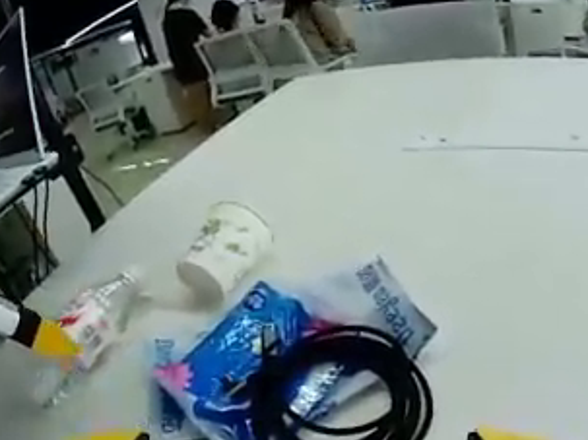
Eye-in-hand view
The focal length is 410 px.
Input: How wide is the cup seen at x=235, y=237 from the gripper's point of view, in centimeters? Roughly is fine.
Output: Around 6 centimeters, I'd say.
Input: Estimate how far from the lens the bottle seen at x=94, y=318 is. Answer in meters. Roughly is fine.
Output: It's 0.34 meters away.
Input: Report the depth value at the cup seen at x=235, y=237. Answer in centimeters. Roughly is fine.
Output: About 39 centimeters from the camera.
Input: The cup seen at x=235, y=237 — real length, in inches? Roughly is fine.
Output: Around 4 inches, longest side.
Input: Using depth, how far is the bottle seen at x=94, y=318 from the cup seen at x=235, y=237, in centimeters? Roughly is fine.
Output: Roughly 16 centimeters in a straight line.
